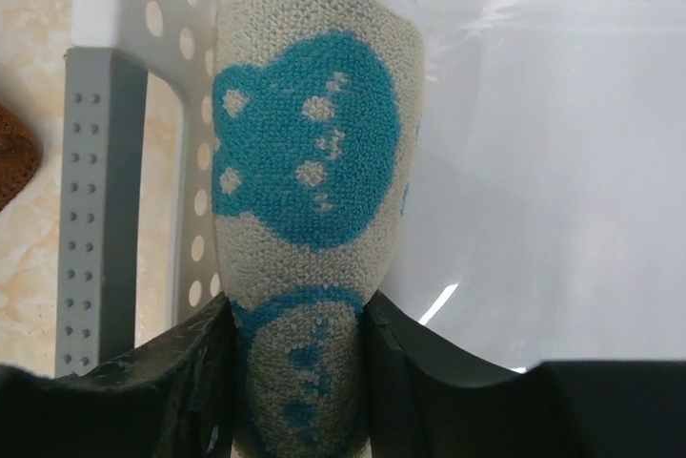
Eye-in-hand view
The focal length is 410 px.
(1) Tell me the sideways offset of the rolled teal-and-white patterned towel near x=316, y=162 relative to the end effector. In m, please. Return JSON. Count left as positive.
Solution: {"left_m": -0.004}
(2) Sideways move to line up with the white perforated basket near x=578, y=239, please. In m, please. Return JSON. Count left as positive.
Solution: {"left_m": -0.101}
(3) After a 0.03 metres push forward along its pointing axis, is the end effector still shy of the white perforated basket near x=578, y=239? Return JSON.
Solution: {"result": false}
